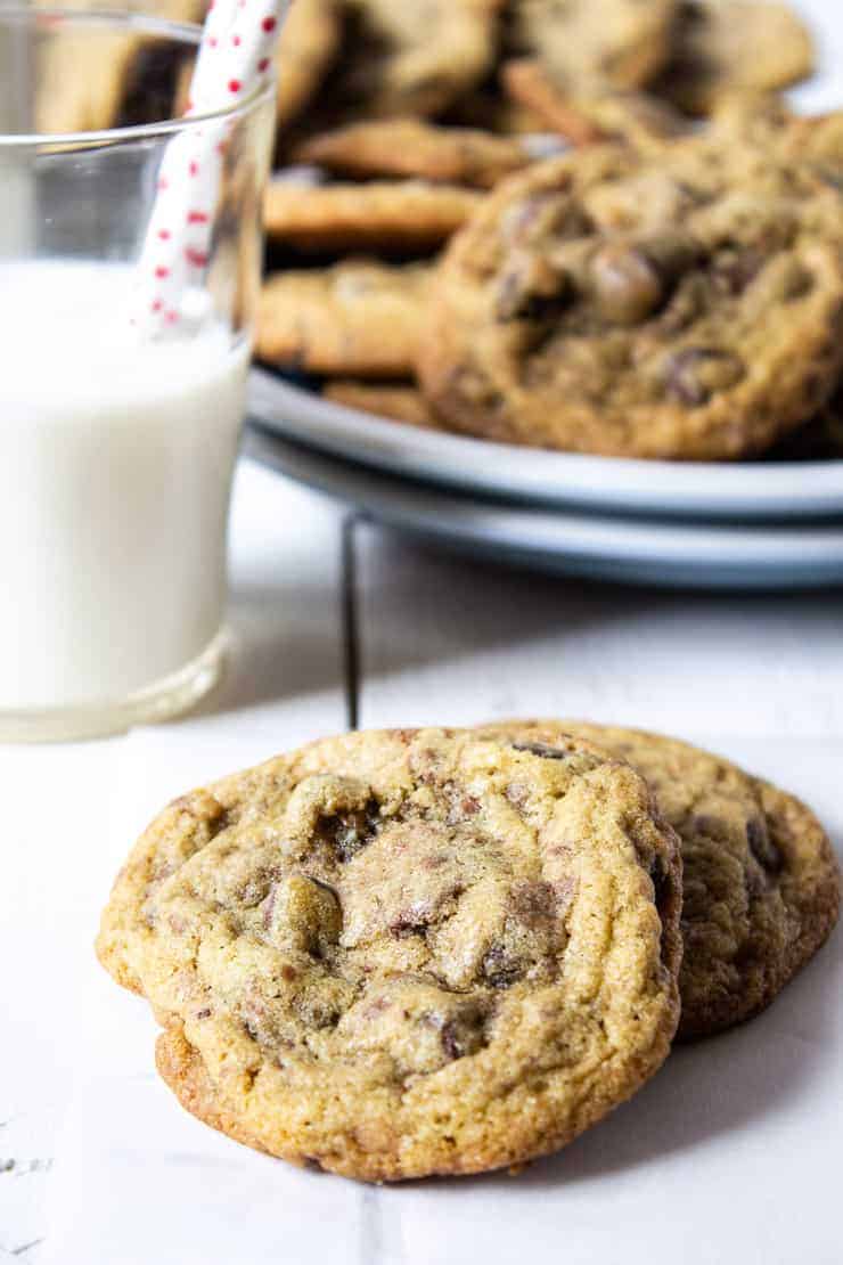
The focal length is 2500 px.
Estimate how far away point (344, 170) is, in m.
0.519
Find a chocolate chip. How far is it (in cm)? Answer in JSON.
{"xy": [624, 285], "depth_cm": 43.9}
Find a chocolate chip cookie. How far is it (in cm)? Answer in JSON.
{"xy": [406, 947], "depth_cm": 32.2}
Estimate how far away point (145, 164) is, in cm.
39.0
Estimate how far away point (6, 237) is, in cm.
40.7
